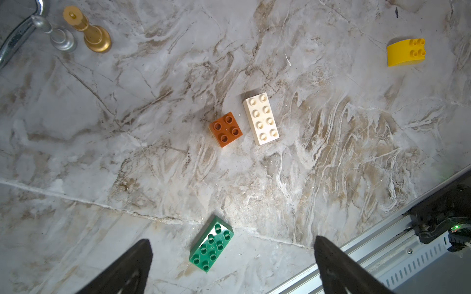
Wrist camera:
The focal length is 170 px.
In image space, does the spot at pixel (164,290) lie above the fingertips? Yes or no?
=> No.
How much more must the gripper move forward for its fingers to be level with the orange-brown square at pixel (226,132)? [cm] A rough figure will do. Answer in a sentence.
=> The forward offset of the orange-brown square at pixel (226,132) from the gripper's fingertips along the approach axis is 13cm.
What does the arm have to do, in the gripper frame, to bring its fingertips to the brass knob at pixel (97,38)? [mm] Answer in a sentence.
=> The TCP reaches the brass knob at pixel (97,38) after a tool-frame translation of 161mm to the left, 114mm up and 171mm forward.
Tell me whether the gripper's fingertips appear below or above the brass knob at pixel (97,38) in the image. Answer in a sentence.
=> In the image, the gripper's fingertips are below the brass knob at pixel (97,38).
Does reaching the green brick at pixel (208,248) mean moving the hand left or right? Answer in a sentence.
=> With respect to the fingers, the green brick at pixel (208,248) is located on the left.
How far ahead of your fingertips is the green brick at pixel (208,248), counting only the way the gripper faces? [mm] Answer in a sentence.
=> Moving straight along its axis, the tool tip reaches the level of the green brick at pixel (208,248) after 88mm.
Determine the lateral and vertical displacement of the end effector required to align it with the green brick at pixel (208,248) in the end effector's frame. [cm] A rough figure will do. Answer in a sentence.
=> To center the green brick at pixel (208,248) on the tool axis, the gripper moves 3cm to the left and 13cm down.
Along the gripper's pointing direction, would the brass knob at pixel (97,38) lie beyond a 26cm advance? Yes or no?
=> No
